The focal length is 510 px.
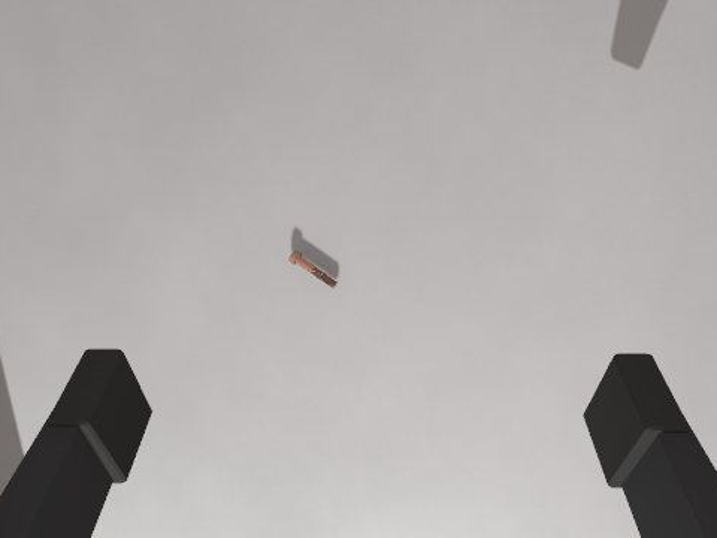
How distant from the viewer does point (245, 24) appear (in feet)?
0.560

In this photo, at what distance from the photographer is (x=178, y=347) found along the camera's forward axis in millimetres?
195

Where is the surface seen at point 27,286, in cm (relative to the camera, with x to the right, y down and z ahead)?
(-13.4, 0.7, 20.6)

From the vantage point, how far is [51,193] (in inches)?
7.76

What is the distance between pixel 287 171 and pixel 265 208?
1.6cm

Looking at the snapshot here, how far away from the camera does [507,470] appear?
17.3cm

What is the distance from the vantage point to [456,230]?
0.541 feet

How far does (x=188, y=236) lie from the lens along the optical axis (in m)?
0.187

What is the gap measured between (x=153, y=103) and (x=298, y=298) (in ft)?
0.285

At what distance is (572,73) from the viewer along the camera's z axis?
0.151 meters

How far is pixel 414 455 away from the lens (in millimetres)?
180

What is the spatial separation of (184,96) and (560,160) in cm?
12.9

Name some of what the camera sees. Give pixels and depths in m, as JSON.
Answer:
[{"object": "bolt", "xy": [311, 269], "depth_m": 0.174}]

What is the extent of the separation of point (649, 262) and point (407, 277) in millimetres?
75

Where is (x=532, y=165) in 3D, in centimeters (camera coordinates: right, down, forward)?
(5.4, -3.2, 15.7)
